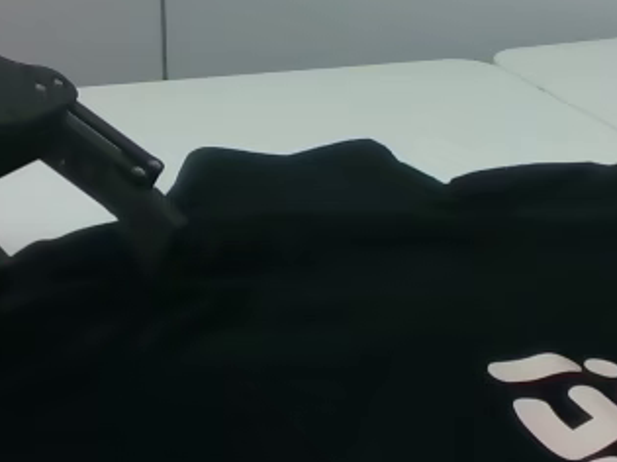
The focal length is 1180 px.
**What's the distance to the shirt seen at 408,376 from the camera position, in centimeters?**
Somewhere near 43.5 cm.

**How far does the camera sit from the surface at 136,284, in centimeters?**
Estimated at 49.2 cm.

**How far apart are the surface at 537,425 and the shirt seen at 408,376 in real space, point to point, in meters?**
Roughly 0.052 m in a straight line.

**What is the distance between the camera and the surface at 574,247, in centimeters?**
The camera is 53.7 cm from the surface at 574,247.

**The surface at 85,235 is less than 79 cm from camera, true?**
yep

